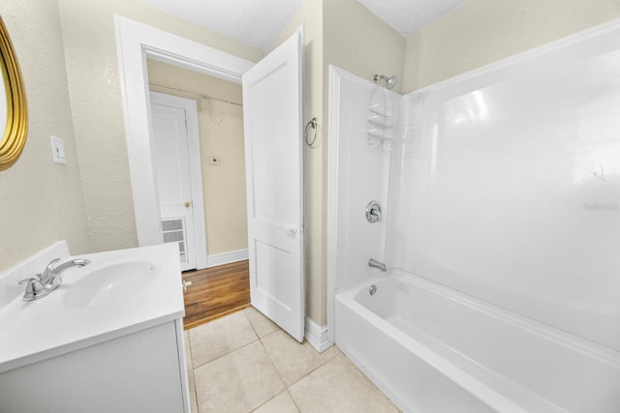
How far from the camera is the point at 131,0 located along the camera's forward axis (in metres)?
1.33

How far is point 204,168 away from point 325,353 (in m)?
2.34

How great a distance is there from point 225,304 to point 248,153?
1424mm

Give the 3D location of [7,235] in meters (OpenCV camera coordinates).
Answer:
(-1.02, 0.10, 0.71)

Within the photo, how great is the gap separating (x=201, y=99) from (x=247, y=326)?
8.16ft

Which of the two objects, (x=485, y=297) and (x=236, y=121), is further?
(x=236, y=121)

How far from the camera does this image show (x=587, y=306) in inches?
42.2

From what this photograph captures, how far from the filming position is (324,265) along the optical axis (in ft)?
4.82

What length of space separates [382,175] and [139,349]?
1.66 meters

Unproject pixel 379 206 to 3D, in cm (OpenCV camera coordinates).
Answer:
(56, 0, 171)

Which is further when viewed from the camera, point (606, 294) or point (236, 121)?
point (236, 121)

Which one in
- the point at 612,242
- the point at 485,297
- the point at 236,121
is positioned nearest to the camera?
the point at 612,242

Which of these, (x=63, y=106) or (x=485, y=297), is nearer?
(x=63, y=106)

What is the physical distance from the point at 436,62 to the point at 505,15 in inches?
15.1

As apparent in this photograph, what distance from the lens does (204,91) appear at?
2.50 meters

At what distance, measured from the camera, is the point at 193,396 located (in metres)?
1.15

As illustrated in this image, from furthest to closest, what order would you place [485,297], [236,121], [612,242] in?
[236,121] → [485,297] → [612,242]

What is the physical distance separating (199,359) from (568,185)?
2362 mm

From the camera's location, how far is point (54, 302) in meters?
0.69

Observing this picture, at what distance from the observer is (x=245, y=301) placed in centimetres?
206

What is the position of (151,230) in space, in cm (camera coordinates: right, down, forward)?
(-109, 17, 146)

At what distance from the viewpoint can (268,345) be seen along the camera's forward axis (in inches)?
59.3

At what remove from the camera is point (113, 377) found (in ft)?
1.83
